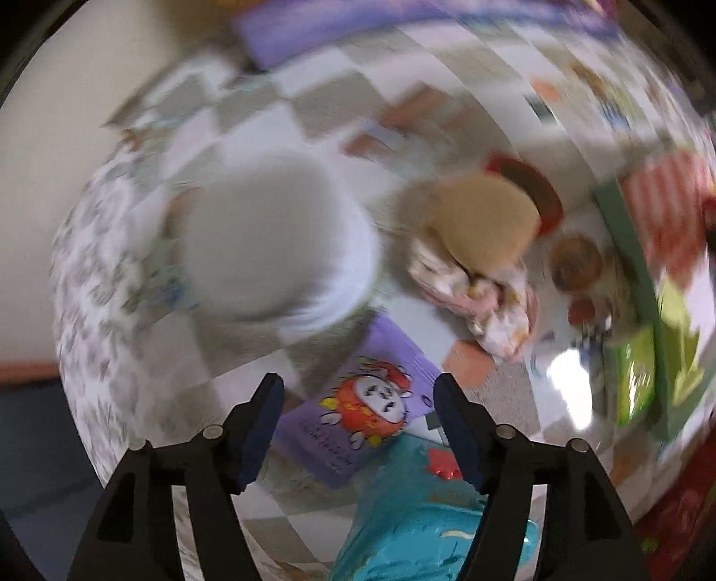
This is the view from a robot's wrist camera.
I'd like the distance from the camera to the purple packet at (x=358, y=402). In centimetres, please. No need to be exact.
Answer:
14 centimetres
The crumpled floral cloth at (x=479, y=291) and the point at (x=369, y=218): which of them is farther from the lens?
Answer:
the point at (x=369, y=218)
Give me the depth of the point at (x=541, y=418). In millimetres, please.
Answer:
143 millimetres
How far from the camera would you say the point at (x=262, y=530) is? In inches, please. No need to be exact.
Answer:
7 inches
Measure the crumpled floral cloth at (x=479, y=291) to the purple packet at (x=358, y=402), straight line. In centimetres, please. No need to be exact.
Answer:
9 centimetres
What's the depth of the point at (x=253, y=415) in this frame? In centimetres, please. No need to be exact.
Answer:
8 centimetres
